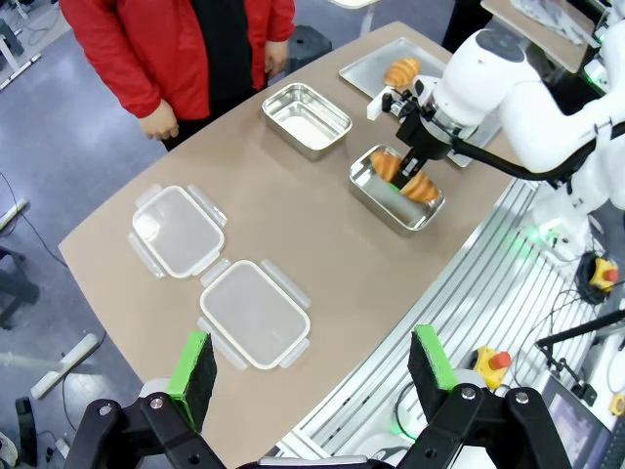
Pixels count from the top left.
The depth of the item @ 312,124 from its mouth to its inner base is 5.3 centimeters.
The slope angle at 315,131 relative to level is 2°.
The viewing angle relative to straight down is 24°.
